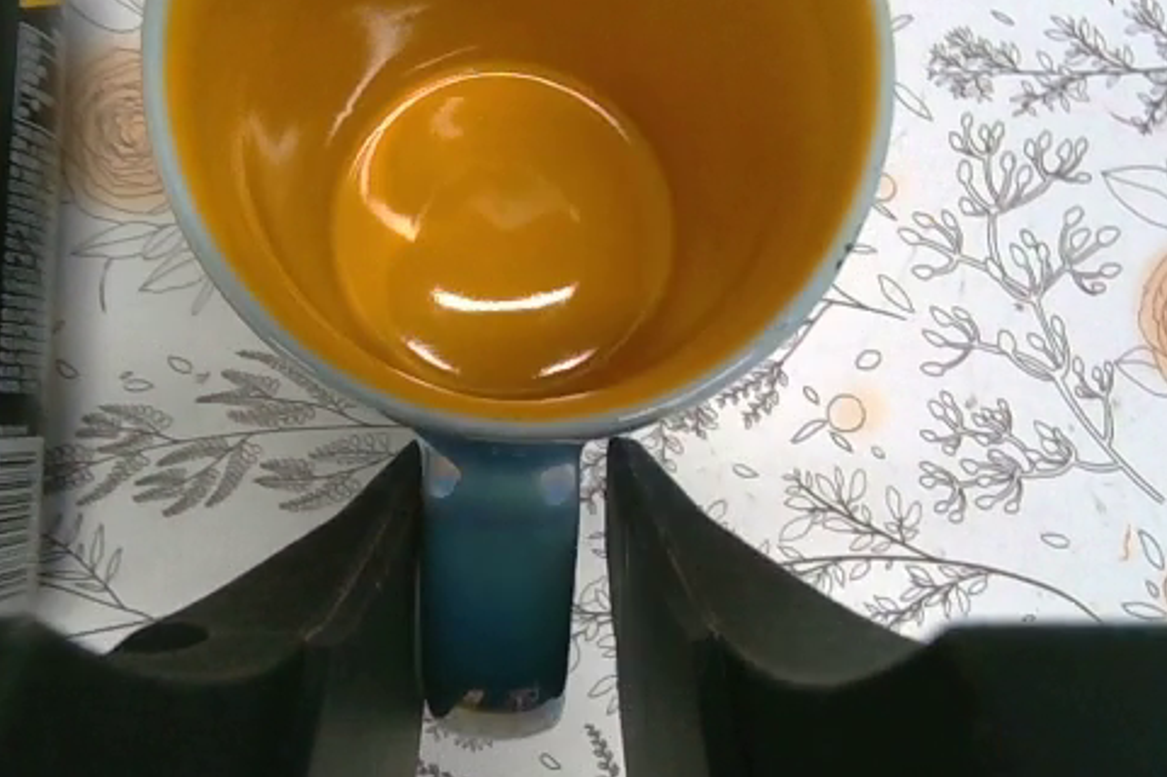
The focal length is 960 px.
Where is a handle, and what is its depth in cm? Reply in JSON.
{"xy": [501, 501], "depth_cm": 11.8}
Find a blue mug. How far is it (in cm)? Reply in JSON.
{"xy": [517, 40], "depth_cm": 15.0}
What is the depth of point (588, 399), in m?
0.102
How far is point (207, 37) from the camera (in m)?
0.110
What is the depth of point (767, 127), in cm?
12.6
